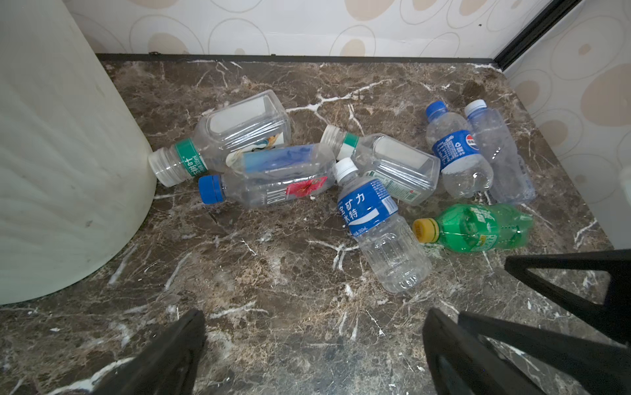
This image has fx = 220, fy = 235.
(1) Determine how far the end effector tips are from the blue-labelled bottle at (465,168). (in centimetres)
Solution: 33.6 centimeters
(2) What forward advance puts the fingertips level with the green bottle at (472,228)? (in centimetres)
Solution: 17.5 centimeters
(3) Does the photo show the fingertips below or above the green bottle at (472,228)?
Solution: below
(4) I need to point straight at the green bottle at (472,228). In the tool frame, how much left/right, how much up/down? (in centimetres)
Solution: 20.9 centimeters right, then 7.3 centimeters down
